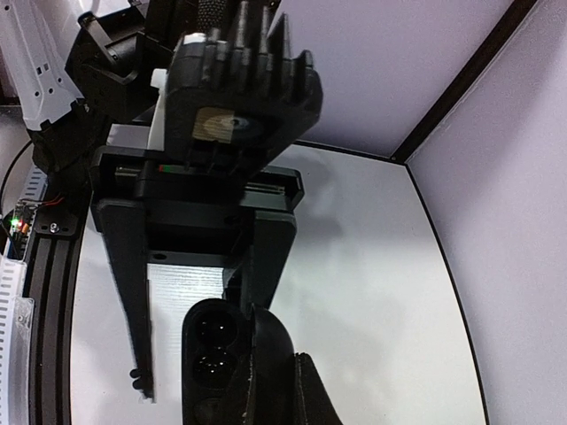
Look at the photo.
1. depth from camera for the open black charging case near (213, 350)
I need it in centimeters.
Around 10.7 centimeters.
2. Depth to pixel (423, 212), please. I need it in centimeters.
Around 67.8 centimeters.
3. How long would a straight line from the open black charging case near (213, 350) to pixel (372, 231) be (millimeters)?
Around 525 millimeters.
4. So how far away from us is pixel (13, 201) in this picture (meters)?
Around 0.360 meters.
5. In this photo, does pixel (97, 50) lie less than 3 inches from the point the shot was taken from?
No.
